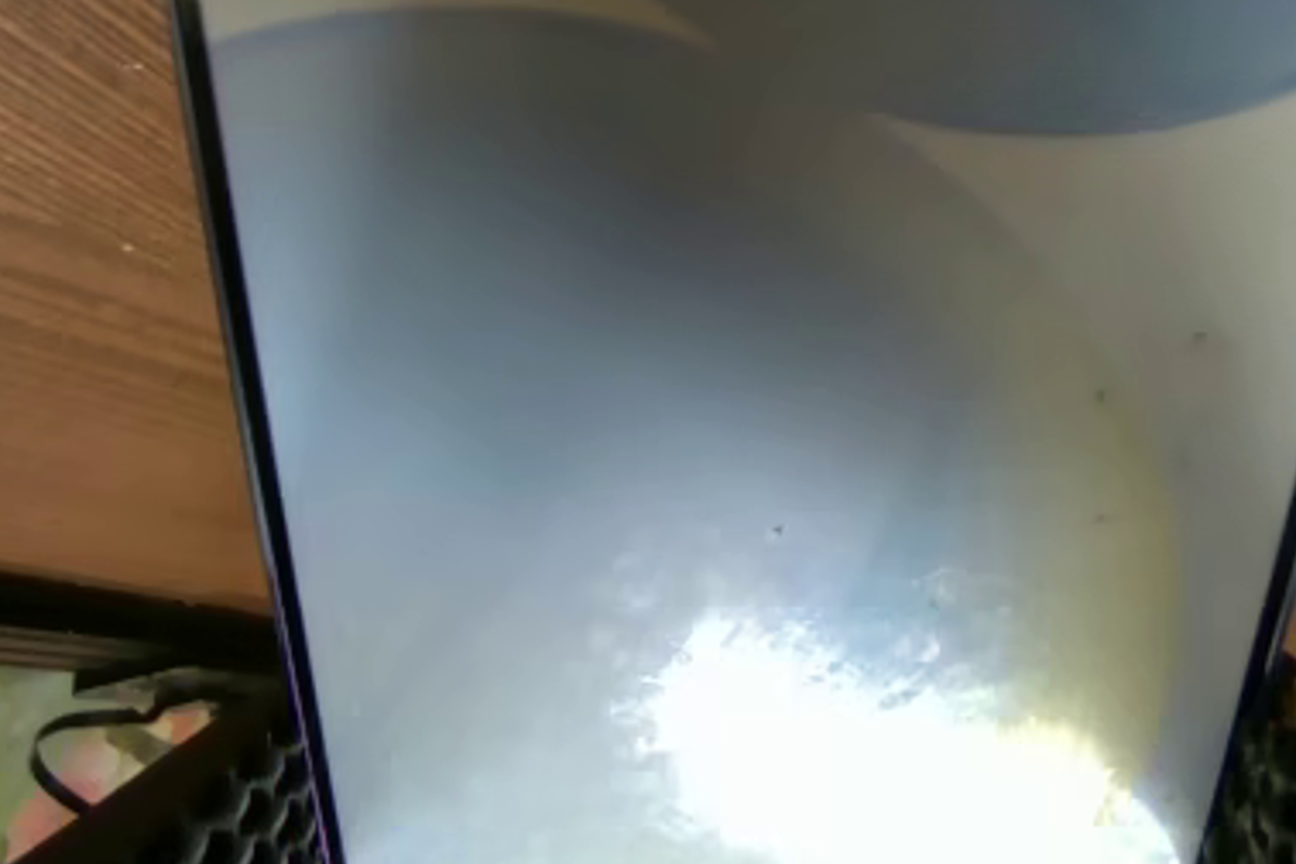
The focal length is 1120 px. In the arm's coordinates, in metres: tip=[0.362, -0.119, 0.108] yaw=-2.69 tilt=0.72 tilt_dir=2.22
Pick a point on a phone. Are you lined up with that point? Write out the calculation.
Phone: pixel (807, 77)
Where the gripper would land if it went straight down: (712, 742)
Gap right in the picture: about 0.011 m
Gap up in the picture: about 0.048 m
Picture right, in the arm's axes = (cos(yaw), sin(yaw)) = (cos(-2.69), sin(-2.69)) = (-0.900, -0.436)
Picture up, in the arm's axes = (-sin(yaw), cos(yaw)) = (0.436, -0.900)
Move = gap right * picture right + gap up * picture up = 0.011 * (-0.900, -0.436) + 0.048 * (0.436, -0.900) = (0.011, -0.048) m
Goal = tip + move = (0.362, -0.119) + (0.011, -0.048) = (0.373, -0.167) m
Distance to move = sqrt(0.011^2 + (-0.048)^2) = 0.049 m
Lined up (within 0.02 m)? 0.049 >= 0.02, so no
